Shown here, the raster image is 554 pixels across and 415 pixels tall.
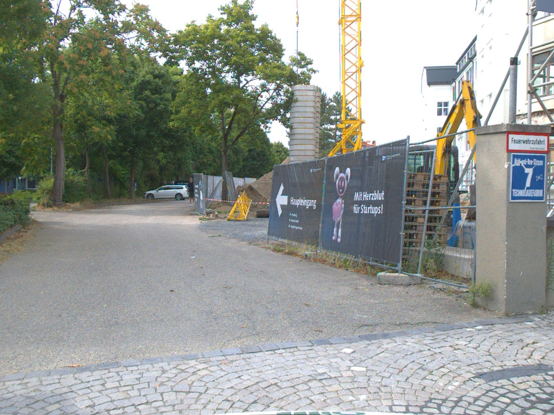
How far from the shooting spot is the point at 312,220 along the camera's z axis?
39.4 ft

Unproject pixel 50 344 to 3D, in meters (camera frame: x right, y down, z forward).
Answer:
(-2.12, 1.22, 5.29)

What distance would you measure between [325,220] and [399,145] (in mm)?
3320

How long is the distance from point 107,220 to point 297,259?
1448 cm

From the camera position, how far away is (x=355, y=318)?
6147 millimetres

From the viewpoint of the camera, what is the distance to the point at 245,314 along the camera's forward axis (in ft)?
21.2

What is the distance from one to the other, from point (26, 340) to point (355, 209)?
5948 mm

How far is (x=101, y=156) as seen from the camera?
4825cm

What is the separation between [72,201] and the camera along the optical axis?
1274 inches

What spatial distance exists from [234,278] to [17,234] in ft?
31.7

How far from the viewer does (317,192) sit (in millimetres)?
11771

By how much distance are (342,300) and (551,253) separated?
99.0 inches

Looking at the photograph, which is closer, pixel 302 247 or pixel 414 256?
pixel 414 256

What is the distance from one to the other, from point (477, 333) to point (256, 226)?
16411mm

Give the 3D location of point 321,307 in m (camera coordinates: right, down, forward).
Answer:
(0.54, 1.15, 6.78)

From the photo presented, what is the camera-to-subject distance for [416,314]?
20.6ft

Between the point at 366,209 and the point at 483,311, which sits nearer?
the point at 483,311

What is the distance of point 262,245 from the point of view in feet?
48.3

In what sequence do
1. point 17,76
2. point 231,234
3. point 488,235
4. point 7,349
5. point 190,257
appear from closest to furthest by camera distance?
point 7,349, point 488,235, point 190,257, point 17,76, point 231,234

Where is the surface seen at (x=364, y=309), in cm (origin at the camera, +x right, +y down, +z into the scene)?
(103, 115, 657)

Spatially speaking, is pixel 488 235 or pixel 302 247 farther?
pixel 302 247

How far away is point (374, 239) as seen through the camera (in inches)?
353

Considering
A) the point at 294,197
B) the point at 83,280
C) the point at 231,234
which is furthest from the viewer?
the point at 231,234
